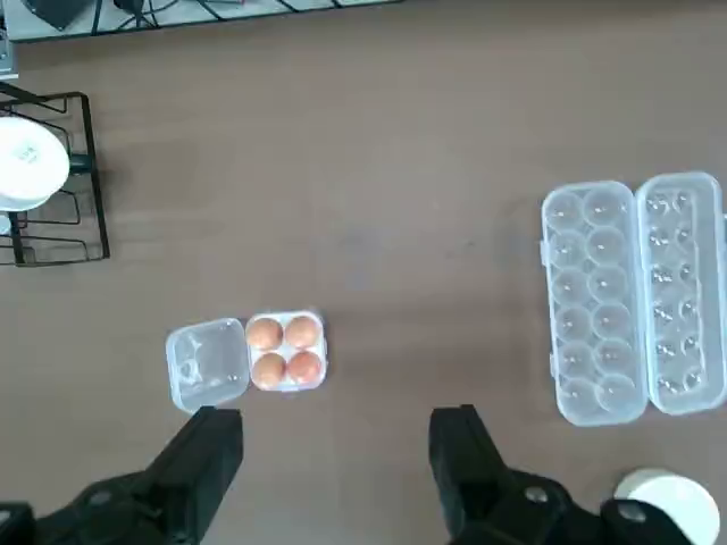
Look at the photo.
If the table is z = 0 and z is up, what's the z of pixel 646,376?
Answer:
2.8 centimeters.
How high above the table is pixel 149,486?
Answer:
50.6 centimeters.
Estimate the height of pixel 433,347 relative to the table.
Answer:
0.0 centimeters.
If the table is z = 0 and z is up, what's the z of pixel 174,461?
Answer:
49.7 centimeters.
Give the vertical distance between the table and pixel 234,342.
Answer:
3.2 centimeters.
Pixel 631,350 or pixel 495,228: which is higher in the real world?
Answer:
Pixel 631,350.
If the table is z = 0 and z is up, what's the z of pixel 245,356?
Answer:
3.0 centimeters.
